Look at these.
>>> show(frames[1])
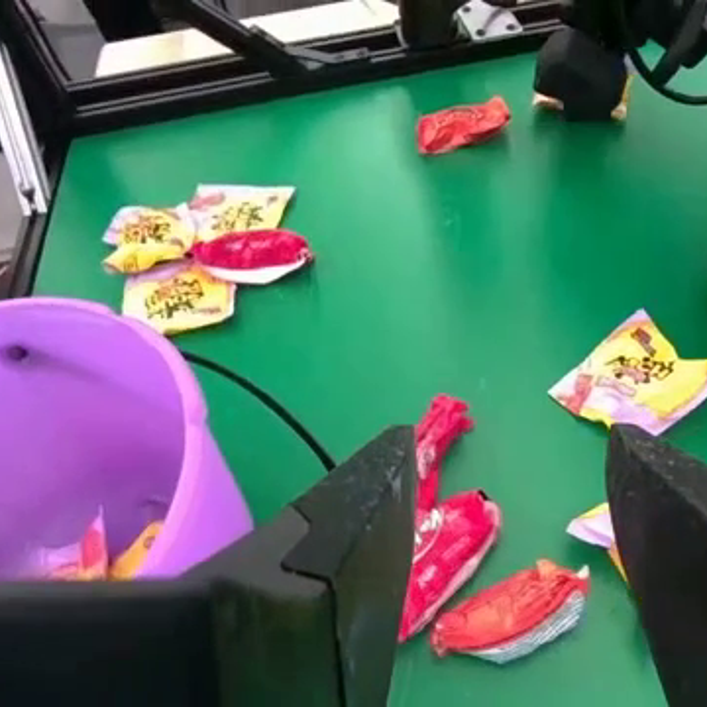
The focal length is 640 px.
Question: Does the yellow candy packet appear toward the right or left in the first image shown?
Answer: right

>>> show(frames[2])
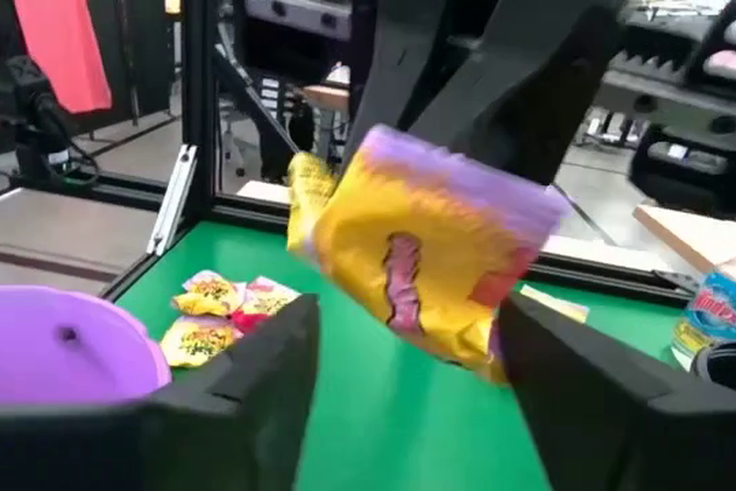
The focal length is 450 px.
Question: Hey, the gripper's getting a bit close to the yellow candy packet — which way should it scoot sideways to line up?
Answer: left

